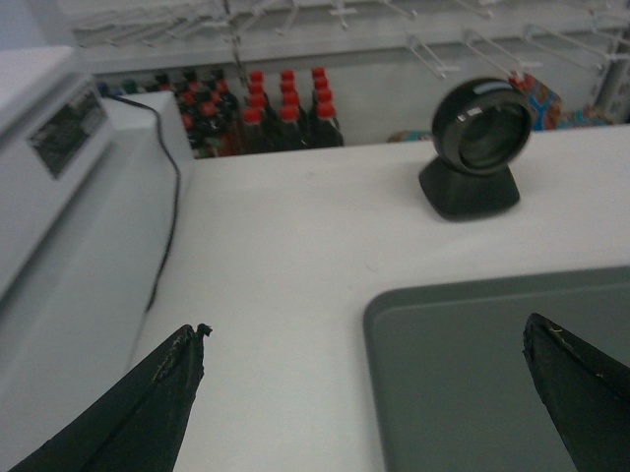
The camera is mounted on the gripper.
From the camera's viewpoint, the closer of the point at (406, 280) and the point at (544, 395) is the point at (544, 395).
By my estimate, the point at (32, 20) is 15.1 in from the camera.
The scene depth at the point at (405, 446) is 10.3 in.
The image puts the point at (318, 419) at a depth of 11.2 in.
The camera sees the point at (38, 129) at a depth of 10.2 in.
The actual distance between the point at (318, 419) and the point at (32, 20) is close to 17.8 in.
